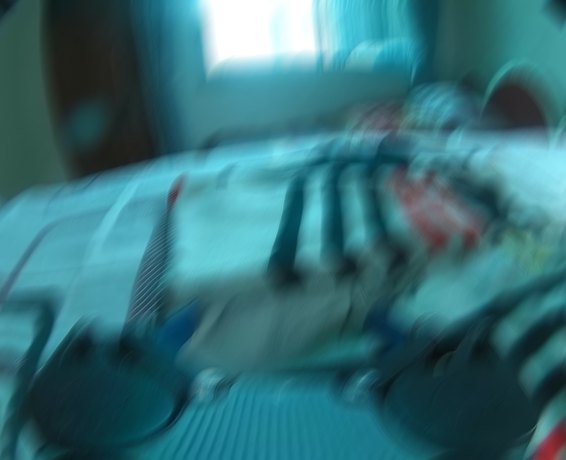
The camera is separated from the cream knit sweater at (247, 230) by 0.7 feet.
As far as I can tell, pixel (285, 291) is 0.5 feet from the camera.
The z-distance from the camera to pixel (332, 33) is 7.3 feet.
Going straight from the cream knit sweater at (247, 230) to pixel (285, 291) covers 0.2 feet.
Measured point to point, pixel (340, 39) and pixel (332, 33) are 0.4 feet apart.
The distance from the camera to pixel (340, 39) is 7.5 feet.
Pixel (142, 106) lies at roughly 4.5 feet from the camera.
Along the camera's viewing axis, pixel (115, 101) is 4.3 feet out.
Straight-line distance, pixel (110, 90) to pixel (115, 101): 0.3 feet.
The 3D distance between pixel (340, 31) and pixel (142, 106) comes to 7.8 feet.
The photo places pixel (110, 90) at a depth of 4.1 feet.
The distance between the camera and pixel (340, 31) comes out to 7.3 feet.
